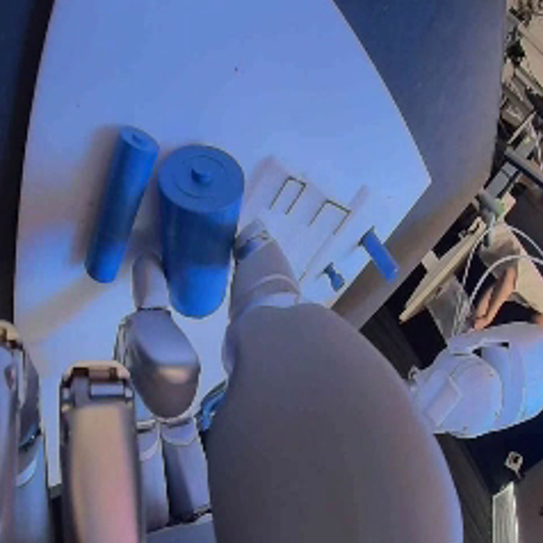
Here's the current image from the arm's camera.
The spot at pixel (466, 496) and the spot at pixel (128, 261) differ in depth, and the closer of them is the spot at pixel (128, 261).
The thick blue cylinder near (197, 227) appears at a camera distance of 11.2 centimeters.
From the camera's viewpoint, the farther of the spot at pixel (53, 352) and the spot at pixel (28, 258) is the spot at pixel (53, 352).
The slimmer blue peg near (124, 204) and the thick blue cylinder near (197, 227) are 2.8 centimeters apart.
